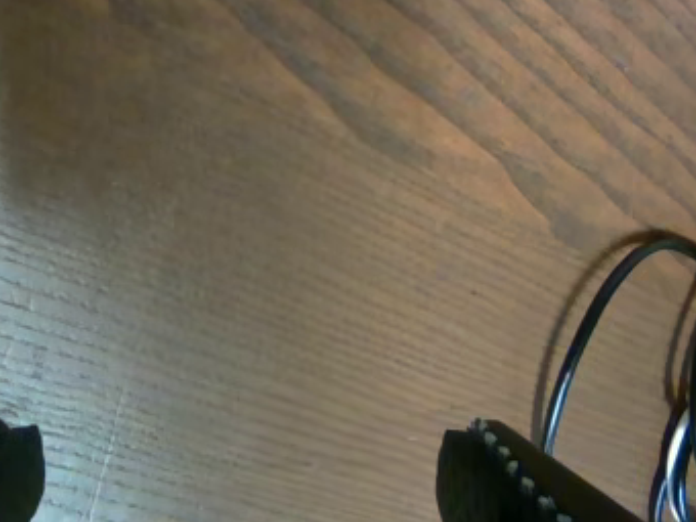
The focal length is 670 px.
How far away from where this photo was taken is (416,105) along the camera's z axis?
0.665ft

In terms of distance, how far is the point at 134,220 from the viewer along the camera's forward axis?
173 mm

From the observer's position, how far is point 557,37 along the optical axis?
219 millimetres

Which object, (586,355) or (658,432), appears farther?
(658,432)

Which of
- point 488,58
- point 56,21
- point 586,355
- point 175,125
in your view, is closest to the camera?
point 56,21

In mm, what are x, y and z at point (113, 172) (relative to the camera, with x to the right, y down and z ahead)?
(-61, -23, 167)

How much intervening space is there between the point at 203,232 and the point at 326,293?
0.04 metres

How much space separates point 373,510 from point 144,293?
118 millimetres

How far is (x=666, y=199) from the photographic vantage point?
262 mm

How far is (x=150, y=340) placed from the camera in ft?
0.61

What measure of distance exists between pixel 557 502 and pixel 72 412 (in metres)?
0.15

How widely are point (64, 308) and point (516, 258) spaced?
0.15 m

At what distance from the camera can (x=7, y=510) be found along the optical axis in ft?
0.29

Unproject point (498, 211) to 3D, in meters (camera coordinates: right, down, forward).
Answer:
(0.048, -0.016, 0.228)

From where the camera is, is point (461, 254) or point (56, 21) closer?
point (56, 21)

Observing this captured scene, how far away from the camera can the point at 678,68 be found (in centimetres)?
24.6

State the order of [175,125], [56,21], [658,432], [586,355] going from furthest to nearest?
[658,432], [586,355], [175,125], [56,21]

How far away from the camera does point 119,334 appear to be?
18.1 centimetres

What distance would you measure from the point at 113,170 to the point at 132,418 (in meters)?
0.07

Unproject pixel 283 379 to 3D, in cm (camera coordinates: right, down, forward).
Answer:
(-2.1, 3.7, 20.9)

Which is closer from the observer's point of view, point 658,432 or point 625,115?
point 625,115

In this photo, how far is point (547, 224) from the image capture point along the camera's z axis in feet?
0.79

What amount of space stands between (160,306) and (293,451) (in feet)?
0.23
